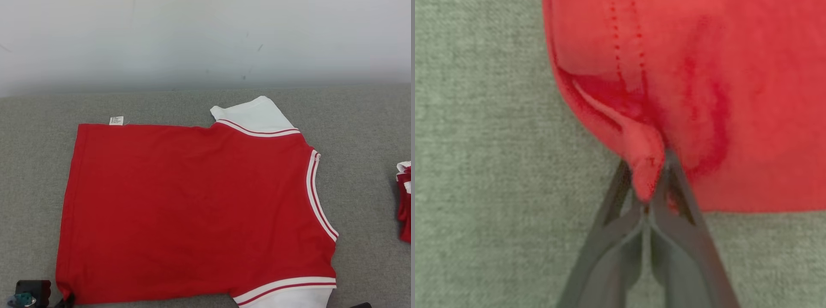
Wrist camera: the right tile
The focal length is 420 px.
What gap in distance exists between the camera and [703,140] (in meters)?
0.09

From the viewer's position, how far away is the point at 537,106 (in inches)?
3.83

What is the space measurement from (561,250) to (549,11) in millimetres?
55

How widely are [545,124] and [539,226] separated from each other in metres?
0.02

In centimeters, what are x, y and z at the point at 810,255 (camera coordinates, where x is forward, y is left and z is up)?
(9.6, -4.3, -2.3)

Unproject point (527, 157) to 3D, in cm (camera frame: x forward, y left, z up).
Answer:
(9.7, 2.1, -0.1)

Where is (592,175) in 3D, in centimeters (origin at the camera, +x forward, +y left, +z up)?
(9.7, 0.6, -0.5)

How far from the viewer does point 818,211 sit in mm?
96

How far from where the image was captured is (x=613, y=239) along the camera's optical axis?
0.252 ft

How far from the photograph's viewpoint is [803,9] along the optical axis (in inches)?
3.73

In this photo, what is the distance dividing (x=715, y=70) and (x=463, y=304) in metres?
0.08

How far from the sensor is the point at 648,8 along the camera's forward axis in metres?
0.09

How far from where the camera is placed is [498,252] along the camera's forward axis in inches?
3.85

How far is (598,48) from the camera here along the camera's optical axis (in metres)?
0.09

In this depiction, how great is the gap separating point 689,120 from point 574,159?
0.03 metres

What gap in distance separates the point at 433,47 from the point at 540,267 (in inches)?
2.23

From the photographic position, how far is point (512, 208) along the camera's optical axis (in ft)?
0.32
